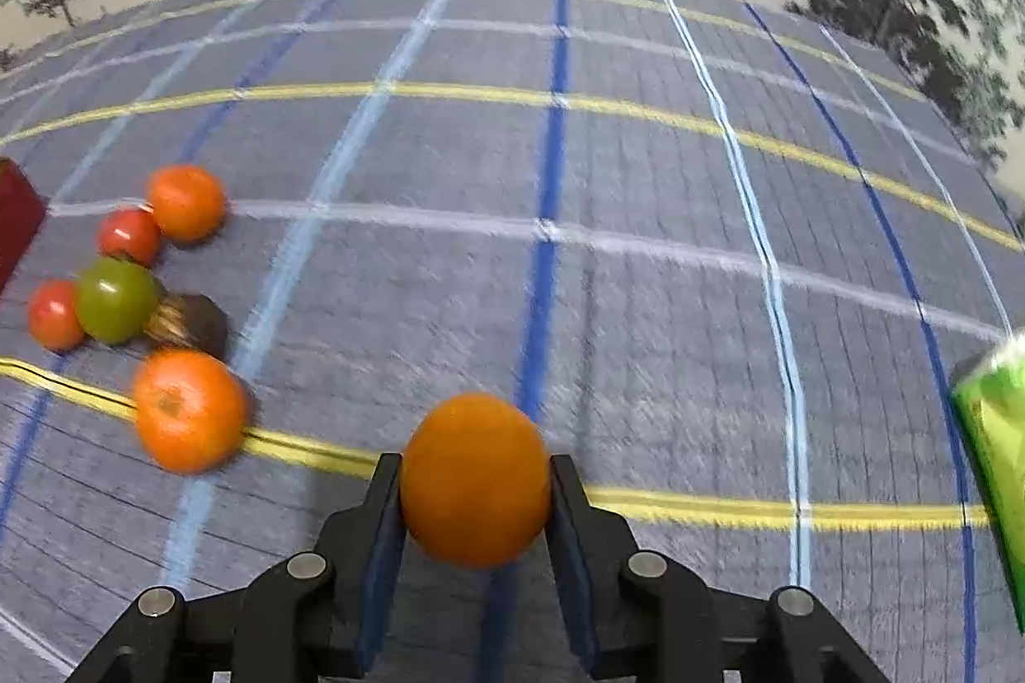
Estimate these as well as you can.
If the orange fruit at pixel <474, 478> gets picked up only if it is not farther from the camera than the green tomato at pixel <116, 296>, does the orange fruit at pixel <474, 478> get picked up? yes
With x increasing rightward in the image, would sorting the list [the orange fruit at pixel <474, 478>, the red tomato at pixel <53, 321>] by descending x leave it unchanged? yes
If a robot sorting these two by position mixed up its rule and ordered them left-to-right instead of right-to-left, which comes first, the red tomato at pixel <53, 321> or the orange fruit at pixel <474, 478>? the red tomato
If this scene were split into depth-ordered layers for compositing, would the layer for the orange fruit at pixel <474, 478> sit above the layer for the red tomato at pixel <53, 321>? yes
